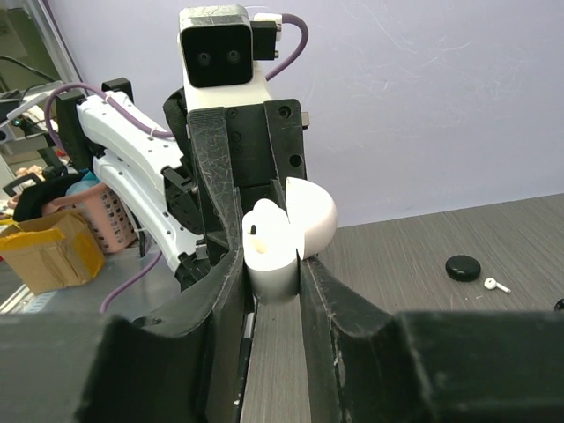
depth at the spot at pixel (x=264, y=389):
17 in.
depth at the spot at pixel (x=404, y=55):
24 in.
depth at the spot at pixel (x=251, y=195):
9 in.
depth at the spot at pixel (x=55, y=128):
22 in.
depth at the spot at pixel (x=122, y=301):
26 in.
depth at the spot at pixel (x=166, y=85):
26 in.
